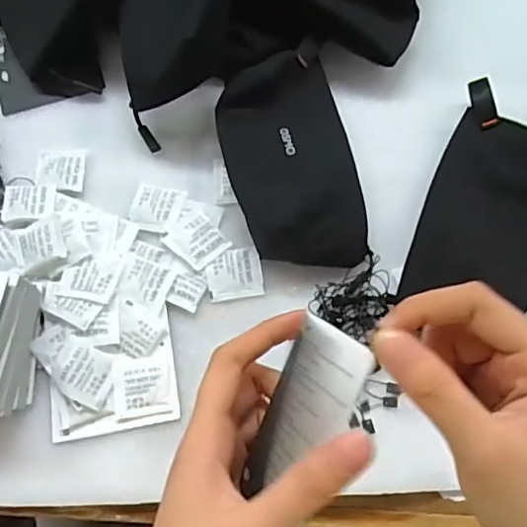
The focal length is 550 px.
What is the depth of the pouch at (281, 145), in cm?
42.3
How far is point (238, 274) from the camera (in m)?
0.422
